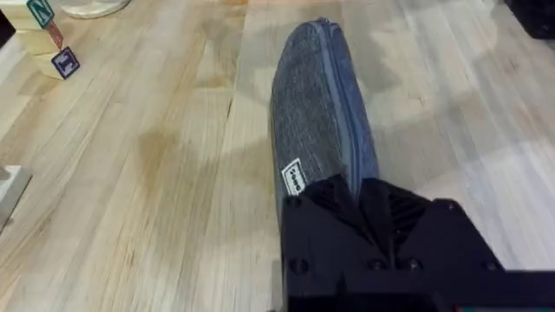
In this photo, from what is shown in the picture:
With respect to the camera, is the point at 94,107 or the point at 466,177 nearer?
the point at 466,177

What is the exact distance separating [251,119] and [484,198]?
0.231m

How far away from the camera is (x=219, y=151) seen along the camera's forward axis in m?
0.311

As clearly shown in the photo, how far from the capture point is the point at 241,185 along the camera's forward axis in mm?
288

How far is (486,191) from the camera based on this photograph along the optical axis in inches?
11.09

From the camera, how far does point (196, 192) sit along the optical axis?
28.4cm

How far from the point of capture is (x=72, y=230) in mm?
264

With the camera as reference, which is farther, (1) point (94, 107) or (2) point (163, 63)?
(2) point (163, 63)

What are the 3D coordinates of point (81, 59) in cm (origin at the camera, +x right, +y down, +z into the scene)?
(-24.5, -12.6, 39.9)

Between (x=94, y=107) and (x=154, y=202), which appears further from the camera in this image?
(x=94, y=107)

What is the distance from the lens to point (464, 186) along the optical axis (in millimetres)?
284

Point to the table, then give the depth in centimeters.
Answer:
[156,173], 29.6 centimeters

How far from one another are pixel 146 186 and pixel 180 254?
76 millimetres

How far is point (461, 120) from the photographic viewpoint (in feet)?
1.088

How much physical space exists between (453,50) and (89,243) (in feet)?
1.488

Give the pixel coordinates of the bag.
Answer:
(321, 113)

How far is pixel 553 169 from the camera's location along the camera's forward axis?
29.4 centimetres

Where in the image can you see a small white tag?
(295, 178)

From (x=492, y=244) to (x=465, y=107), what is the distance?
156mm

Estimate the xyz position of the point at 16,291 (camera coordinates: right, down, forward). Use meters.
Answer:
(-0.193, 0.099, 0.236)
